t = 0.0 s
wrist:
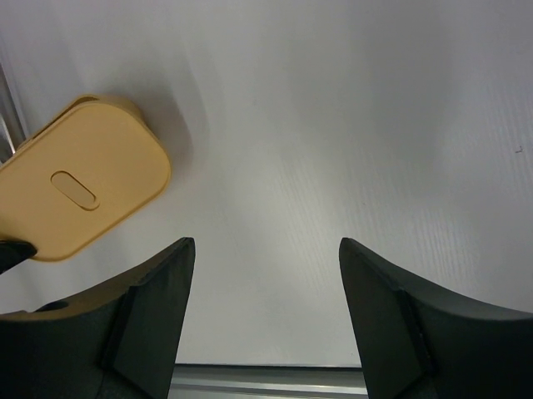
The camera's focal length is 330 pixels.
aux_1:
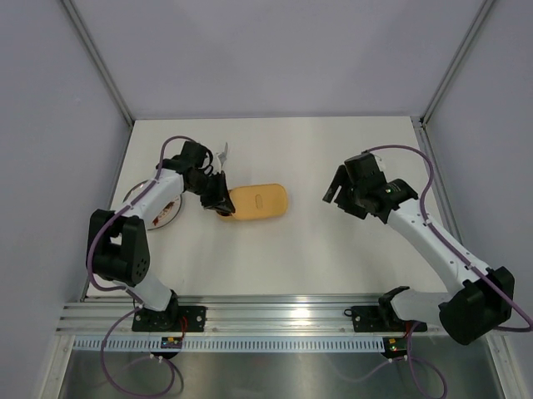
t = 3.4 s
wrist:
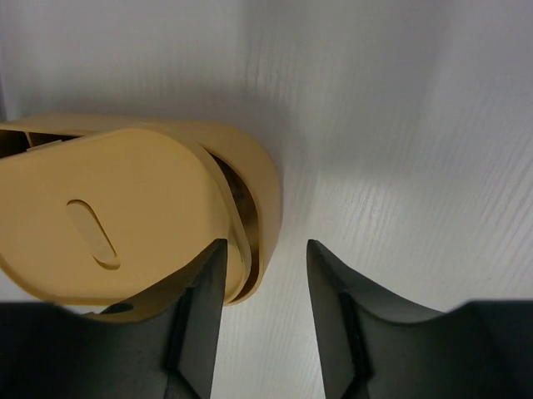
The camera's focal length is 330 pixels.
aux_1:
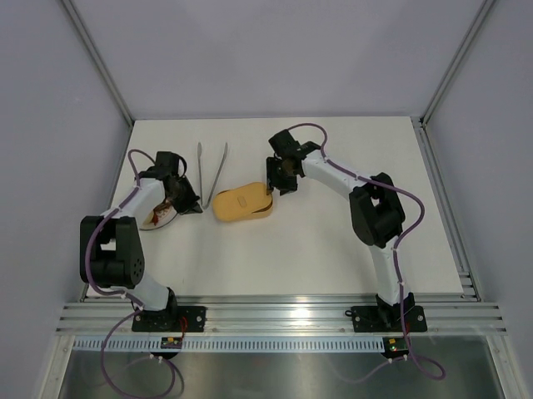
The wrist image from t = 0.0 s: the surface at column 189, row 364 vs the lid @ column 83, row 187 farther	surface at column 189, row 364
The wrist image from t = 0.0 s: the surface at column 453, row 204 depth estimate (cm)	26.1
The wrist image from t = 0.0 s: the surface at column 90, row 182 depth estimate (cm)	29.4
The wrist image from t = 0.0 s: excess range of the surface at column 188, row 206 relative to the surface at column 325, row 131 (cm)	7.8
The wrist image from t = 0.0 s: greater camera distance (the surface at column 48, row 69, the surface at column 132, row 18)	surface at column 48, row 69
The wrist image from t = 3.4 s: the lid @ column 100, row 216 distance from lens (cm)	17.4
